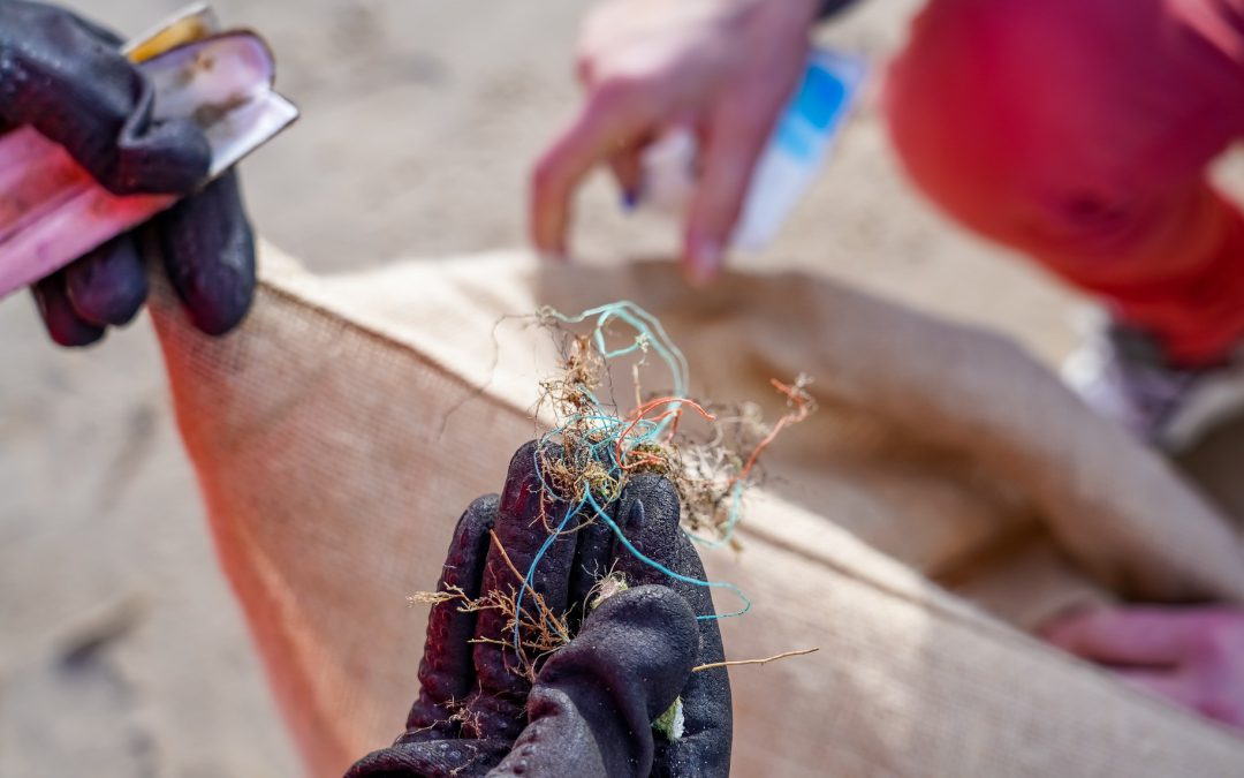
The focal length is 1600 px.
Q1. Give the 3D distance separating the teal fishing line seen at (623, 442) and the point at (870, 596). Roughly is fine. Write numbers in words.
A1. six inches

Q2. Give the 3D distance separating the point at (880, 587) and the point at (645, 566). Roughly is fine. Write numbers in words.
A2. seven inches

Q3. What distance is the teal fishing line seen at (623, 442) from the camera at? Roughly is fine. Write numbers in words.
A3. eighteen inches

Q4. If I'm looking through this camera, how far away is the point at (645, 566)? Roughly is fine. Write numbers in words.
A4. seventeen inches

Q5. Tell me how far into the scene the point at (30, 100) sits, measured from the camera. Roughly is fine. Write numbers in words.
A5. twenty inches

